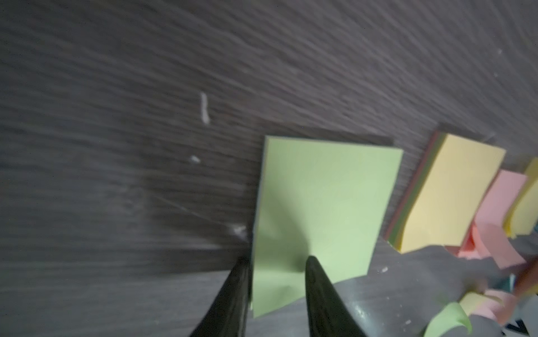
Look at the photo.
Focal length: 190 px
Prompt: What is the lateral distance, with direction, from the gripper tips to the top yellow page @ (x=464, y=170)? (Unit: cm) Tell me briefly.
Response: Something like 12.2 centimeters to the right.

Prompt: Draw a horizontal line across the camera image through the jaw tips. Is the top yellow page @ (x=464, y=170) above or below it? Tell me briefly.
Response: The top yellow page @ (x=464, y=170) appears above the jaw tips in the camera image.

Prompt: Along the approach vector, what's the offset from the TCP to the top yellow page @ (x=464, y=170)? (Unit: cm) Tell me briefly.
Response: Approximately 4.3 centimeters.

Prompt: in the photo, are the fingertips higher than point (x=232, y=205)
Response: No.

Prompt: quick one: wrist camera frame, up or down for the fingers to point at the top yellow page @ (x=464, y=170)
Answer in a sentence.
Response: Shift up, then it points at the top yellow page @ (x=464, y=170).

